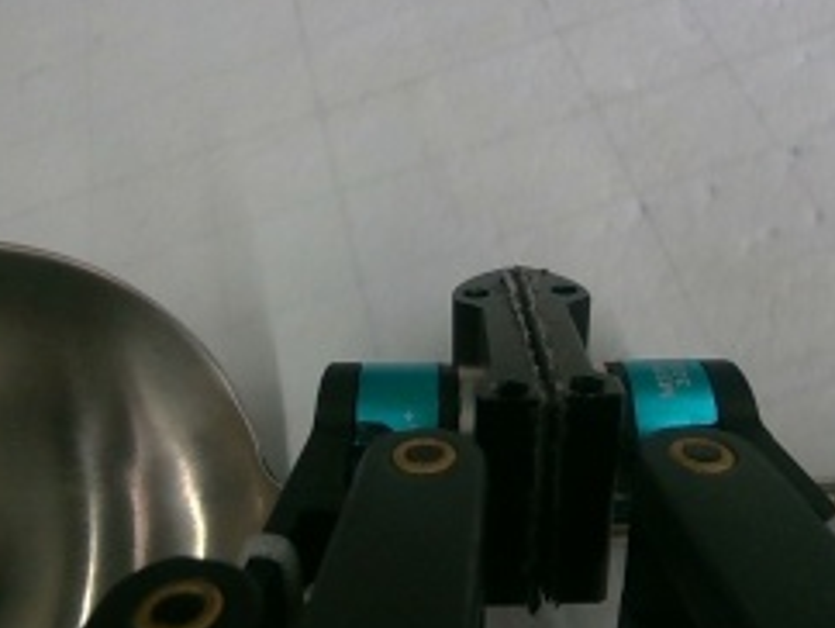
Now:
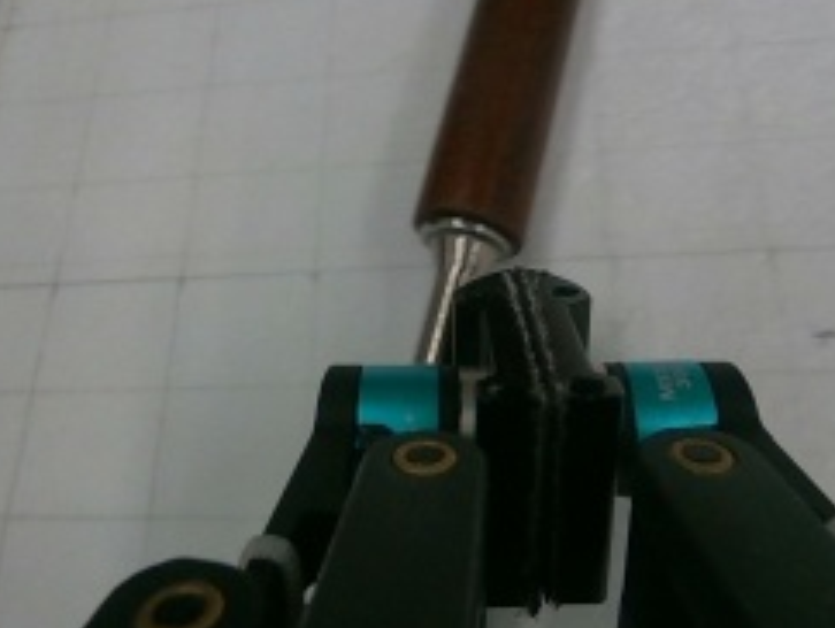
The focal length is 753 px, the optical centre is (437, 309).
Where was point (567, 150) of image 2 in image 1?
hidden
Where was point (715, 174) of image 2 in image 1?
hidden
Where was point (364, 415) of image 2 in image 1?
on the gripper
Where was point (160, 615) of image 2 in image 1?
on the gripper
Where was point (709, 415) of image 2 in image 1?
on the gripper
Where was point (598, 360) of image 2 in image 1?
on the gripper
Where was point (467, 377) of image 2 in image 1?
on the gripper
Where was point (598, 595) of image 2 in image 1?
on the gripper
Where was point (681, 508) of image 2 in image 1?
on the gripper
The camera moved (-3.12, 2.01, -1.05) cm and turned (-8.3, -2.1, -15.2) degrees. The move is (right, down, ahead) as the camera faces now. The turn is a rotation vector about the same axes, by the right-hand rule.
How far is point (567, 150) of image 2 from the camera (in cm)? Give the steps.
Same point in image 1: hidden, so can't triangulate
Depth ≈ 12.5 cm
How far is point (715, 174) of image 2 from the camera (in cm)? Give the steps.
Same point in image 1: hidden, so can't triangulate
Depth ≈ 11.9 cm
